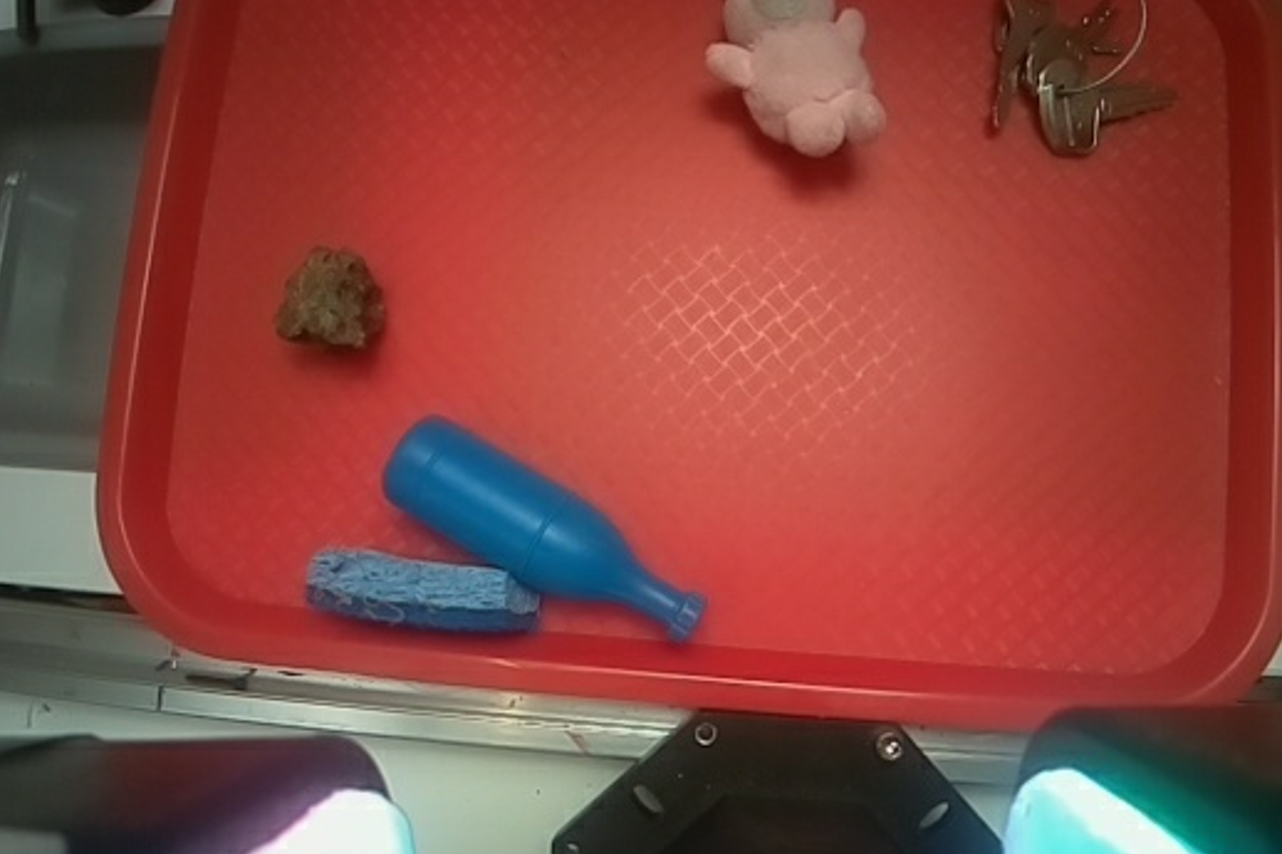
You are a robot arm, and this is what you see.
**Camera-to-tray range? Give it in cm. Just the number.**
28.0

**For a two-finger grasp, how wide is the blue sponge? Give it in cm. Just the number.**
2.3

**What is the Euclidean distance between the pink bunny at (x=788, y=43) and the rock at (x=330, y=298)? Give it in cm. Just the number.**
18.3

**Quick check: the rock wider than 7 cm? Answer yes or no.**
No.

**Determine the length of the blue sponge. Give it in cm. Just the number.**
7.8

